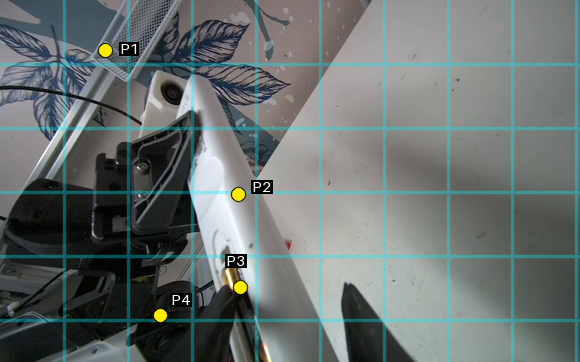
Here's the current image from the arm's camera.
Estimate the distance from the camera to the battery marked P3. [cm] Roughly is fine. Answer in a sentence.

The battery marked P3 lies at roughly 9 cm from the camera.

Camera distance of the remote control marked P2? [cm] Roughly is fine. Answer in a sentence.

The remote control marked P2 lies at roughly 10 cm from the camera.

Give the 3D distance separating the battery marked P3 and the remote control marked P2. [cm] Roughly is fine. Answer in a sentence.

distance from the battery marked P3 to the remote control marked P2 is roughly 4 cm

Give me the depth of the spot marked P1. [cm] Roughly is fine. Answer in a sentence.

Seen from the camera, the spot marked P1 lies at a depth of 37 cm.

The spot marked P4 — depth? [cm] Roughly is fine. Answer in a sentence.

The camera sees the spot marked P4 at a depth of 26 cm.

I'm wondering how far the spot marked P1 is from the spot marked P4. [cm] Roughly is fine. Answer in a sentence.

Between the spot marked P4 and the spot marked P1, the distance is 43 cm.

